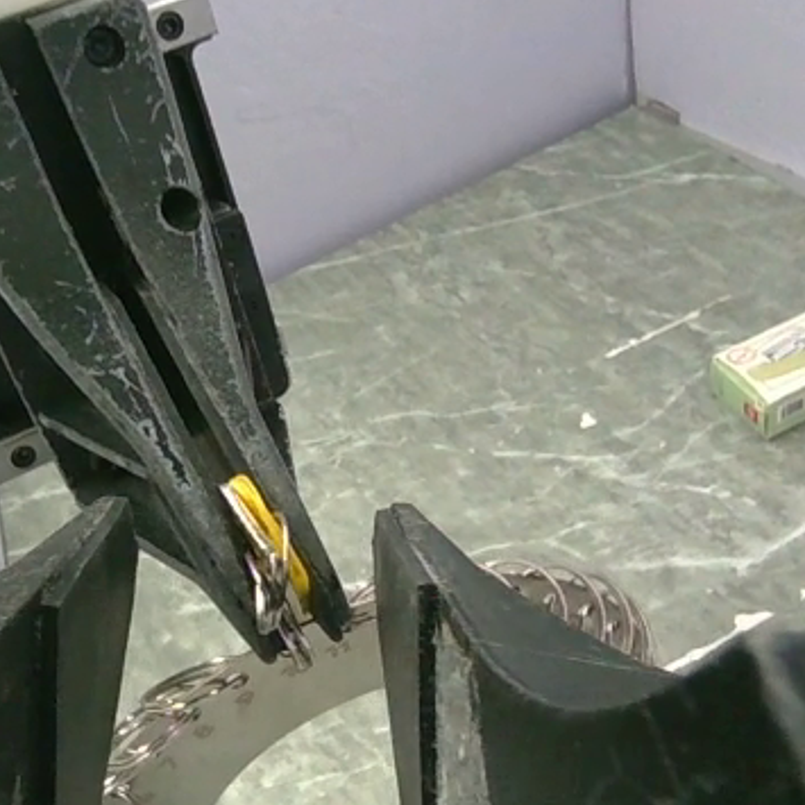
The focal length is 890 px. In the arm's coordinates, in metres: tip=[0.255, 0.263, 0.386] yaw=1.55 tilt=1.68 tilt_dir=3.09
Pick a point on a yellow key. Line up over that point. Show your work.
Yellow key: pixel (241, 486)
Spot straight below the gripper: (286, 533)
Offset right in the picture ≈ -0.006 m
Offset up in the picture ≈ 0.008 m
Picture right, in the arm's axes = (cos(yaw), sin(yaw)) = (cos(1.55), sin(1.55)) = (0.021, 1.000)
Picture up, in the arm's axes = (-sin(yaw), cos(yaw)) = (-1.000, 0.021)
Move = offset right * picture right + offset up * picture up = -0.006 * (0.021, 1.000) + 0.008 * (-1.000, 0.021) = (-0.008, -0.006) m
New position = tip + move = (0.255, 0.263) + (-0.008, -0.006) = (0.247, 0.257) m
Length of the move = sqrt((-0.008)^2 + (-0.006)^2) = 0.010 m
Already lined up (within 0.02 m)? 0.010 < 0.02, so yes
